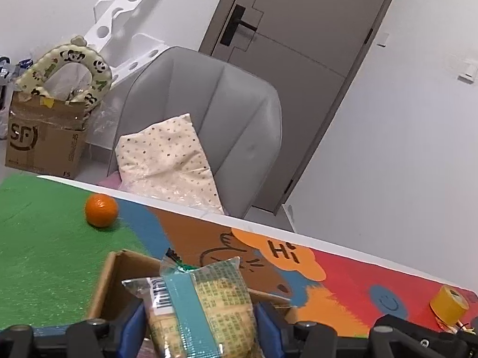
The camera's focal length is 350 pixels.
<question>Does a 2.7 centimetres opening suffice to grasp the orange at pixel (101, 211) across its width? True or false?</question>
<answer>false</answer>
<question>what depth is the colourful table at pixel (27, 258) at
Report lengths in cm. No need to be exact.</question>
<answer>34 centimetres</answer>
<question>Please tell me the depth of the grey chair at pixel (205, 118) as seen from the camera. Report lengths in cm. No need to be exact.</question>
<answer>104 centimetres</answer>
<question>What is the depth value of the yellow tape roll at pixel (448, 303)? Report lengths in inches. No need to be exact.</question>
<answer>22 inches</answer>
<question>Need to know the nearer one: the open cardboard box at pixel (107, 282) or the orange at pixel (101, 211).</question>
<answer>the open cardboard box</answer>
